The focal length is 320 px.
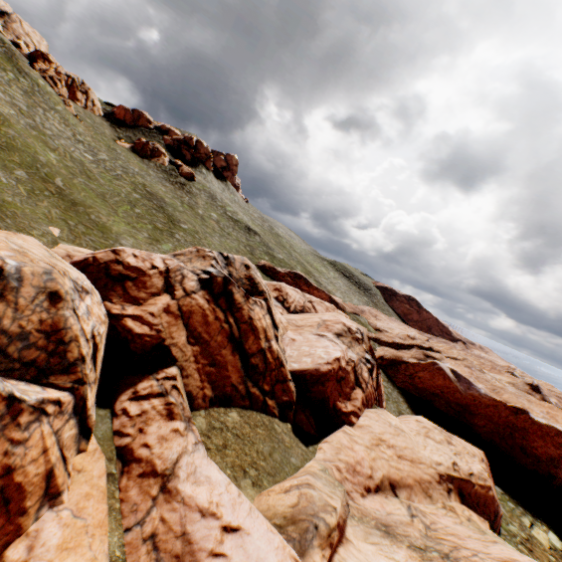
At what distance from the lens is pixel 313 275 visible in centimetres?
6534

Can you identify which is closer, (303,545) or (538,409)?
(303,545)

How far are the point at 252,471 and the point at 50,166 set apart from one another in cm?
3137

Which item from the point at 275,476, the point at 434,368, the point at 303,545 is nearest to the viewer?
the point at 303,545

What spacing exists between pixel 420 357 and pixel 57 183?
47.1 meters

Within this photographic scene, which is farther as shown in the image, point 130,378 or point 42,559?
point 130,378

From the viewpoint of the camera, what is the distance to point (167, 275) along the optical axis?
20410 mm

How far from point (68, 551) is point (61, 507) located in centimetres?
135

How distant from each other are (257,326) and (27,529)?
15.3 metres

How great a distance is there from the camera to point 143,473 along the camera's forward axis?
1332 centimetres

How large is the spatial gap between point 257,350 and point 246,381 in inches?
87.5

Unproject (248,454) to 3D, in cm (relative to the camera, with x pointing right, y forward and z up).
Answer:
(-184, 1796, -956)

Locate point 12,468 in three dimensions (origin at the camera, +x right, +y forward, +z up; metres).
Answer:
(-7.73, 9.20, -5.40)

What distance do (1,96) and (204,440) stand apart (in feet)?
135

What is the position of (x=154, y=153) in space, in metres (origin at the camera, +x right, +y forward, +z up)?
(-23.46, 57.68, 23.63)

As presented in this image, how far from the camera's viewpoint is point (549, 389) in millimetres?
73033

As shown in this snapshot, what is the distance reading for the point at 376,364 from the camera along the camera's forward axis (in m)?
31.4

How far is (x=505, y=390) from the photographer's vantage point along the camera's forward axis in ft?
157

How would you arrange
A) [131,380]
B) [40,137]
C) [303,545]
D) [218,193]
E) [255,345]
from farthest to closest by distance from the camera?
[218,193], [40,137], [255,345], [131,380], [303,545]

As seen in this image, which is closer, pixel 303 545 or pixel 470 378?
pixel 303 545

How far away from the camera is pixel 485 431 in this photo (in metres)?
42.6

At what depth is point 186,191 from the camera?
55.6 meters

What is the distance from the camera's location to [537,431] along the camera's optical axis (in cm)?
3951
